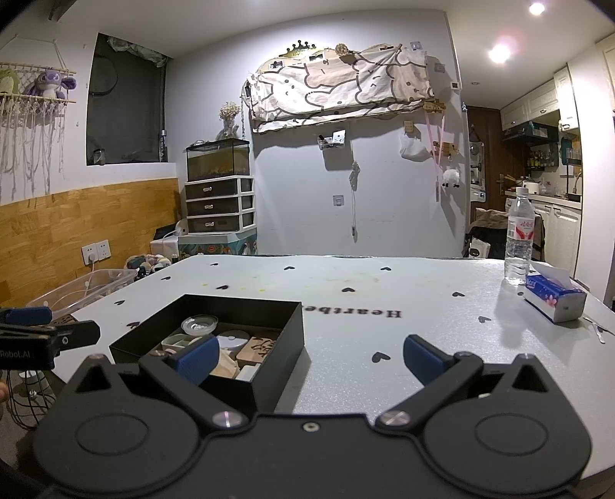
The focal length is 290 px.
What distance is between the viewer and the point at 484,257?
46.62 inches

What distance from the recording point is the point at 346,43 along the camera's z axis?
1.155 metres

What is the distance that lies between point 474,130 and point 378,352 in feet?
11.610

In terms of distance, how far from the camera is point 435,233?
1.338 meters

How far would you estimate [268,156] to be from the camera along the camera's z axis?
1457 millimetres

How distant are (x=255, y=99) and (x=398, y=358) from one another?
4.830ft

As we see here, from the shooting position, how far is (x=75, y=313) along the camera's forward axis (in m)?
0.491

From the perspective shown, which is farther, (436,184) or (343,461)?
(436,184)

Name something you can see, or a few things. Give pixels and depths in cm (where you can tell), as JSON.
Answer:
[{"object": "water bottle", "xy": [519, 240]}, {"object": "tissue pack", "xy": [555, 296], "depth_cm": 35.7}, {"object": "box", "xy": [259, 349]}]

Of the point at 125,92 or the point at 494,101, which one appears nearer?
the point at 125,92

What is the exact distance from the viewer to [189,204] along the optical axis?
139.7 centimetres

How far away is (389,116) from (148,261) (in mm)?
1391

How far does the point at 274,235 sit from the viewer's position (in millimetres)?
1571

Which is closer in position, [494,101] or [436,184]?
[436,184]

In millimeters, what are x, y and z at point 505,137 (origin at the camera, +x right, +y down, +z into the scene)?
(2272, -1526, 2576)

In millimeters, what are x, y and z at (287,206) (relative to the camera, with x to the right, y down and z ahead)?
(-144, -324, 1514)

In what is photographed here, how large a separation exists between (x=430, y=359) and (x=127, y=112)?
182.9 cm

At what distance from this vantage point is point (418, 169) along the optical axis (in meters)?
1.278
